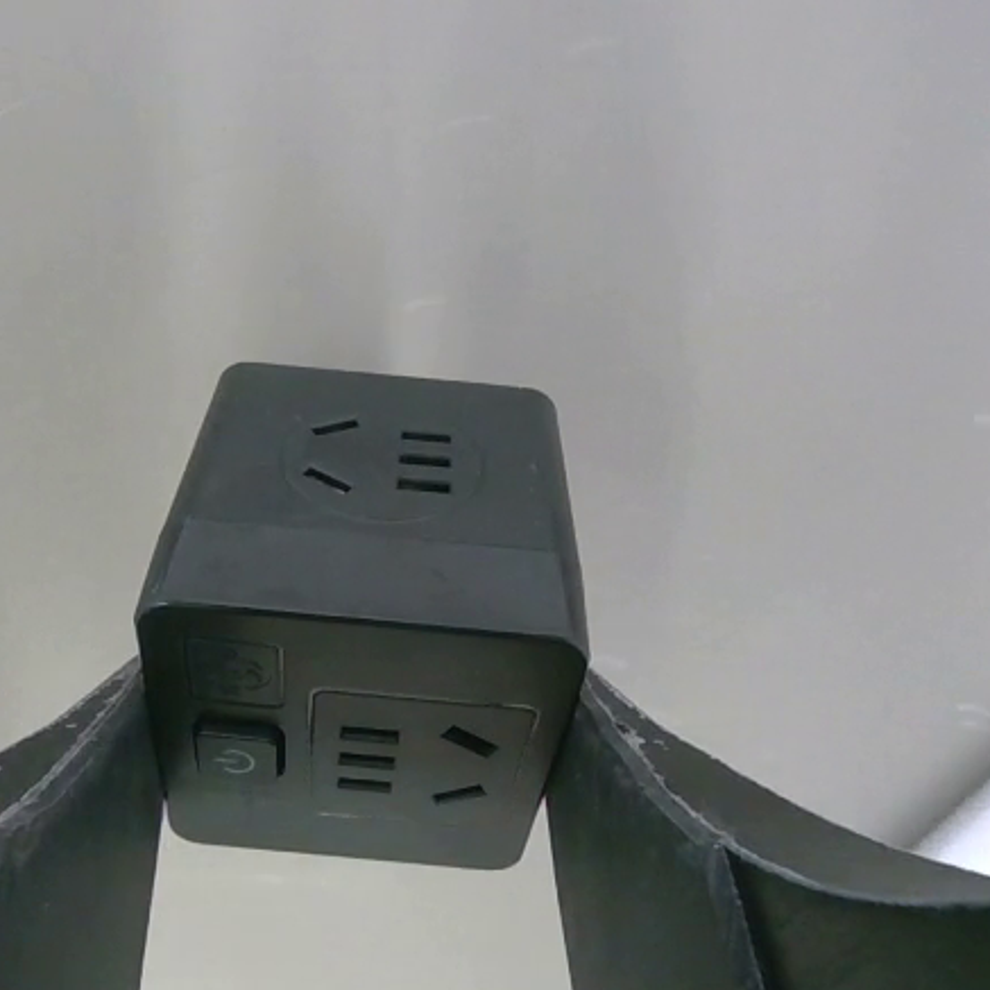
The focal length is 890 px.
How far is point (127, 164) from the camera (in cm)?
24.5
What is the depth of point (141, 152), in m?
0.245
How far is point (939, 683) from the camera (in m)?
0.259
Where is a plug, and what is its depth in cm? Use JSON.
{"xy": [363, 612], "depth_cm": 11.3}
